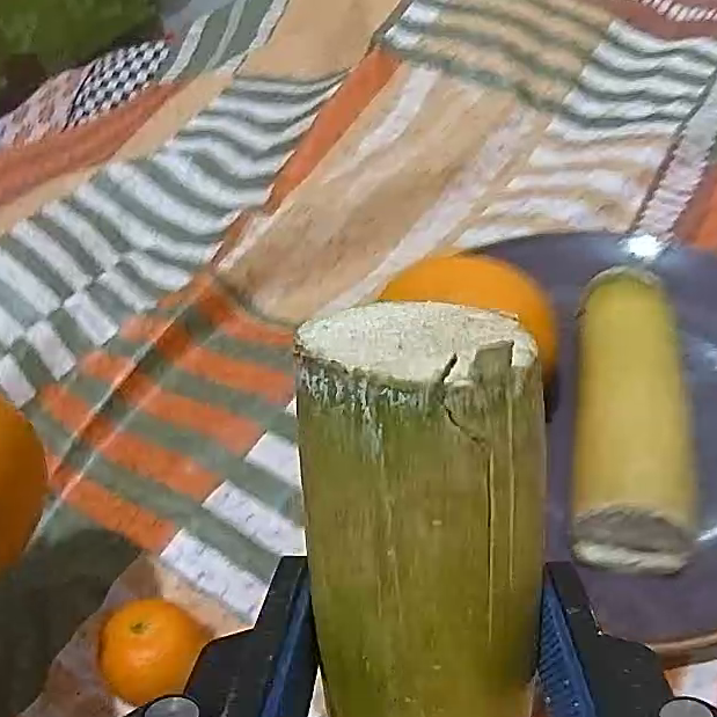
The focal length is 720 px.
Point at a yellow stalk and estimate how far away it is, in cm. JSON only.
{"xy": [634, 418], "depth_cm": 20.3}
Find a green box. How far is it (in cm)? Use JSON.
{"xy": [26, 13], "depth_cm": 109.4}
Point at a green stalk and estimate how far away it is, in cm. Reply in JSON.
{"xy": [425, 569], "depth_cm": 9.0}
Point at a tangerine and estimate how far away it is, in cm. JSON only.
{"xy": [150, 650], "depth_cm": 18.2}
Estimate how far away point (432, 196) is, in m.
0.340
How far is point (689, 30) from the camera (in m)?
0.382
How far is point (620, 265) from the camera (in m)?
0.283
